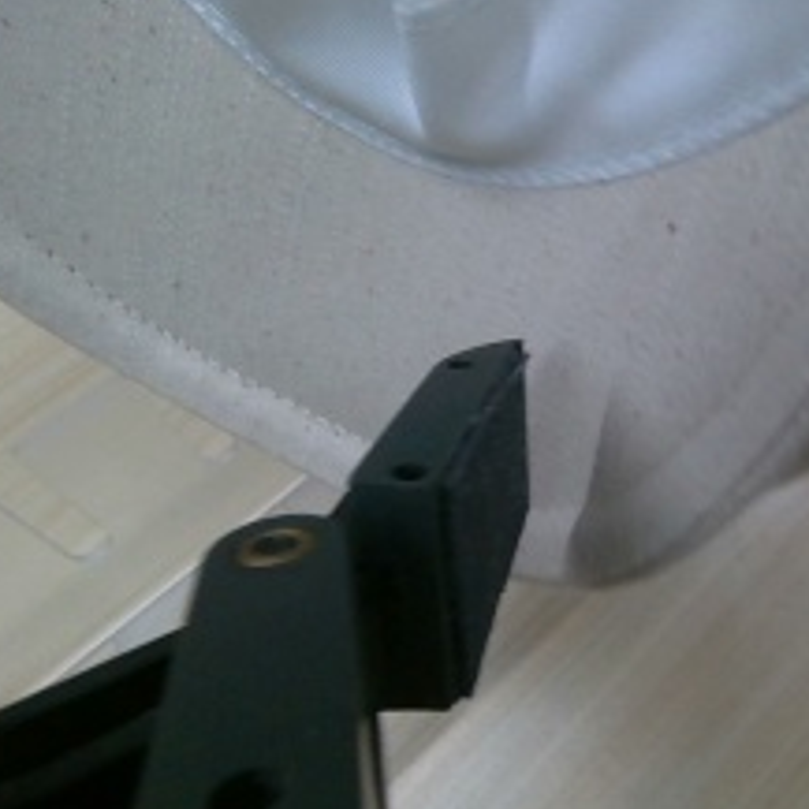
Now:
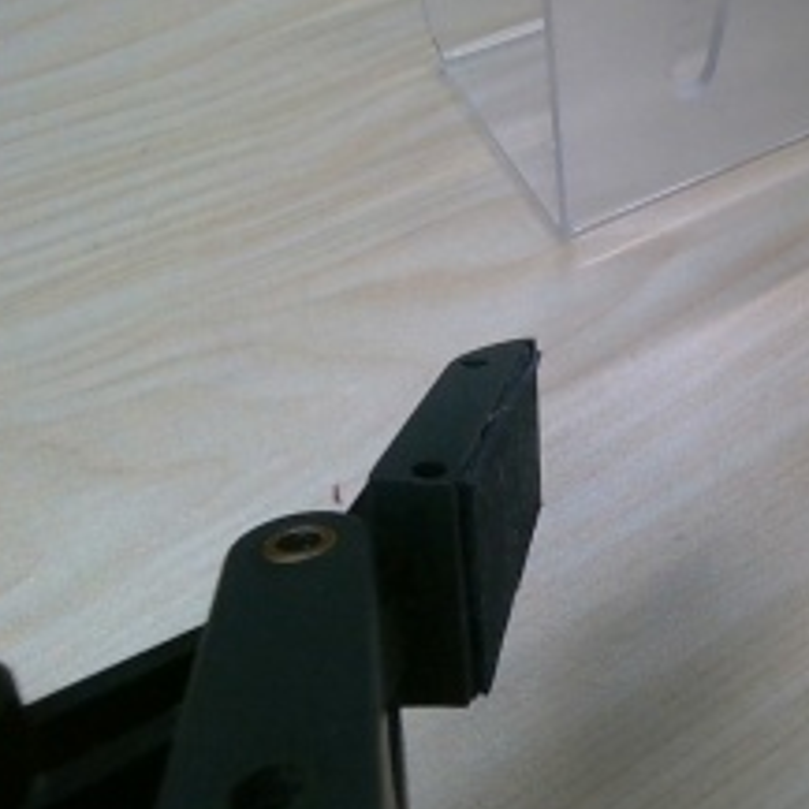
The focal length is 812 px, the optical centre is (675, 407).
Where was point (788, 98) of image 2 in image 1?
hidden
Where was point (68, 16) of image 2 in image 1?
out of view
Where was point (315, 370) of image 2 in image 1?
out of view
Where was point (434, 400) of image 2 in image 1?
on the gripper
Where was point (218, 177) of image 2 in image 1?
out of view
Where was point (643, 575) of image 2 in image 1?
out of view
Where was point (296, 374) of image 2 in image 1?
out of view
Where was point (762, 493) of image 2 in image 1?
out of view
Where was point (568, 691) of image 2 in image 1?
out of view
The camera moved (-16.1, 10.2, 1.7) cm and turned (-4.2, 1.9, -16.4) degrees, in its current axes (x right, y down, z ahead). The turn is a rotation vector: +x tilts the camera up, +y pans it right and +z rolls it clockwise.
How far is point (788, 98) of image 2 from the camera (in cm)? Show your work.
Match in image 1: hidden, so can't triangulate
Estimated depth: about 17.5 cm
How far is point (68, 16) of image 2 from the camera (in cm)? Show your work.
Match in image 1: out of view, so can't triangulate
Estimated depth: about 19.7 cm
